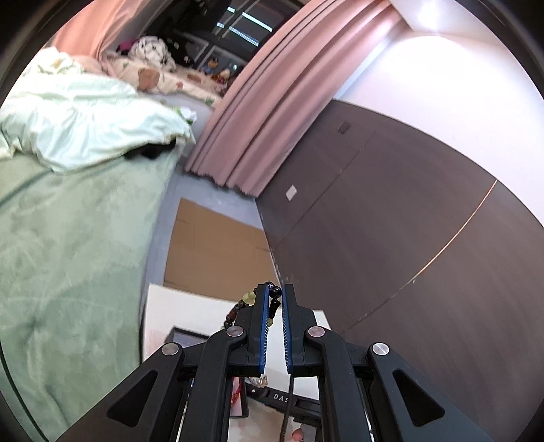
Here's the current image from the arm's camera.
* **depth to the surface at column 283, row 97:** 52 inches
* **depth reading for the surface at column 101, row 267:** 10 inches
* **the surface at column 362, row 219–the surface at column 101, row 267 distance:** 40 inches
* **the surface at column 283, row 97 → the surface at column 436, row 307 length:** 63 inches
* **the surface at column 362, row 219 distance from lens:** 38 inches
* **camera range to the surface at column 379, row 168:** 37 inches
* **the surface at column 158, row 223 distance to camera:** 40 inches
